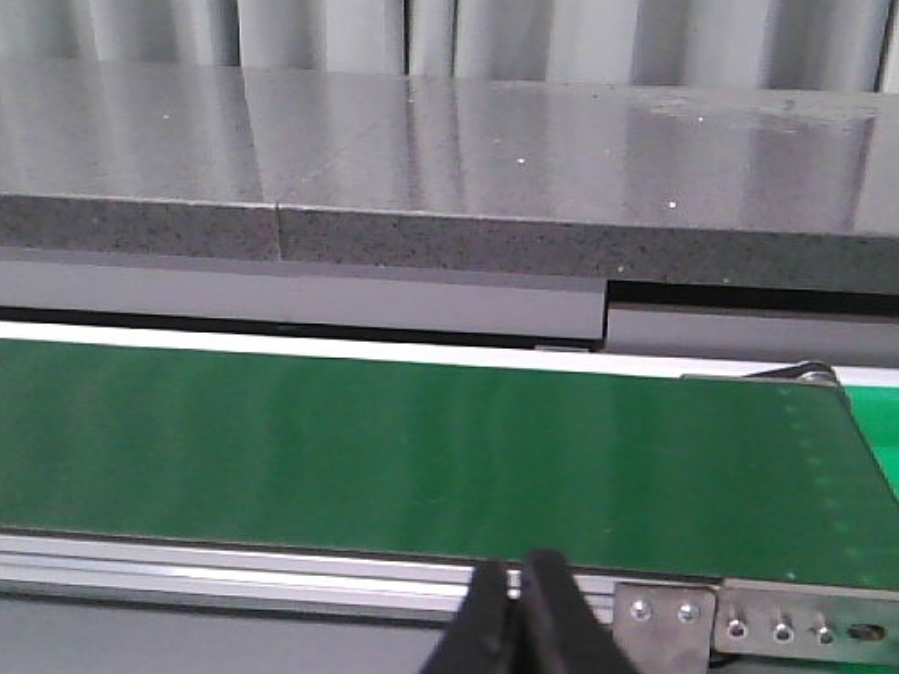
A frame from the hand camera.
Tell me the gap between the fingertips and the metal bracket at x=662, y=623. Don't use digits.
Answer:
nineteen centimetres
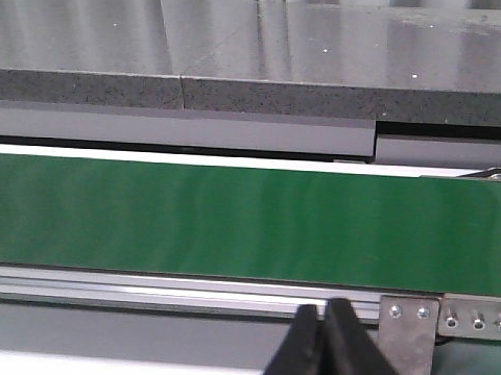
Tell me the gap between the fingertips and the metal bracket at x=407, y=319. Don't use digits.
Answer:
eighteen centimetres
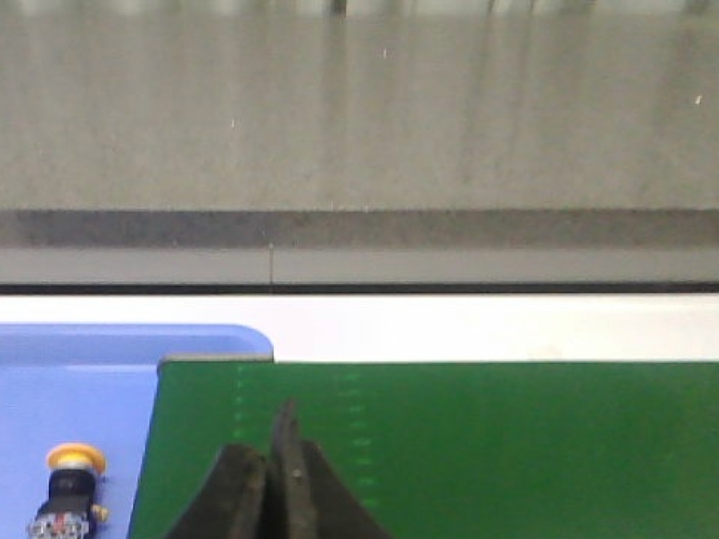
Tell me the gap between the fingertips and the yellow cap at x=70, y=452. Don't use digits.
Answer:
thirty-nine centimetres
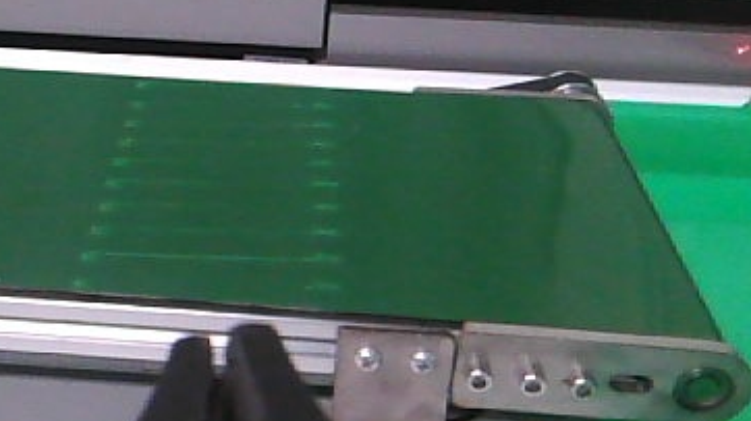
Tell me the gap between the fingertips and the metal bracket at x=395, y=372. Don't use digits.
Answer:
eighteen centimetres
